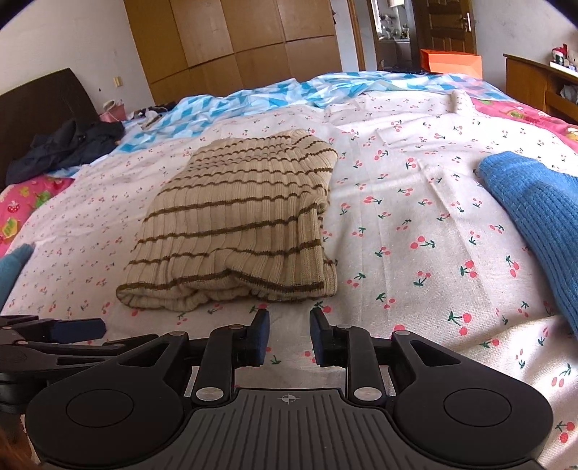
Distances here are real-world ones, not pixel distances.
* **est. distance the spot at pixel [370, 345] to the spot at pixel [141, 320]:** 19.2 centimeters
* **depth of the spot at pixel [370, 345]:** 7.9 centimeters
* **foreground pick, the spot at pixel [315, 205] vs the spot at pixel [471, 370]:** the spot at pixel [471, 370]
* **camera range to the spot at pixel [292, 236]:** 18.6 centimeters
